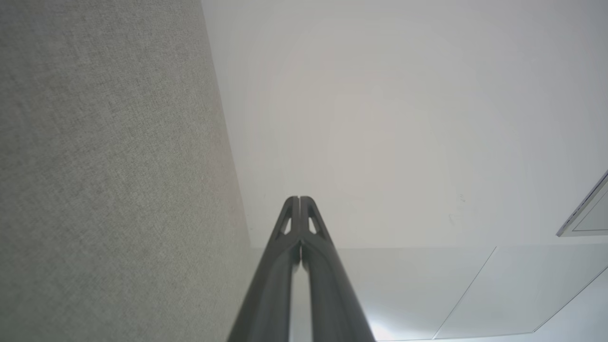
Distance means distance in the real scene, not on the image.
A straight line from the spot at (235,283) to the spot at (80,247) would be 0.323 m long.
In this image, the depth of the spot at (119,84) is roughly 0.162 m.
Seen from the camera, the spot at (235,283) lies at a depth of 0.407 m.
